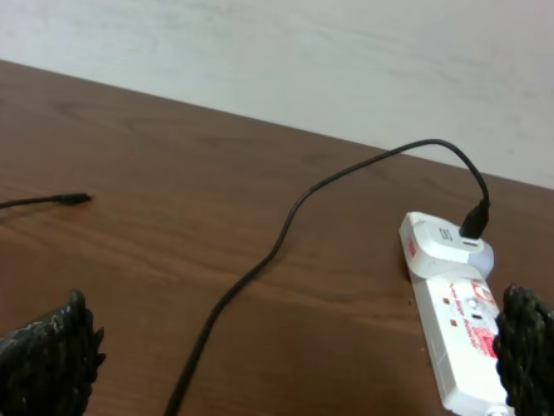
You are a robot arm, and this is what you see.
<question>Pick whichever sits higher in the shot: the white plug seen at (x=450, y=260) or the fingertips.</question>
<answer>In the shot, the white plug seen at (x=450, y=260) appears higher than the fingertips.</answer>
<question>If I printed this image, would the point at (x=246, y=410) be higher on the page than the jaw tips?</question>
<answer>No.</answer>
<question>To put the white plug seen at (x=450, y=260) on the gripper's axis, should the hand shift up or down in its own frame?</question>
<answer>In the gripper's frame, the vertical direction toward the white plug seen at (x=450, y=260) is down.</answer>
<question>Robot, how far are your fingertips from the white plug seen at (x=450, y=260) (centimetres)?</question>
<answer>Around 27.9 cm to the white plug seen at (x=450, y=260).</answer>
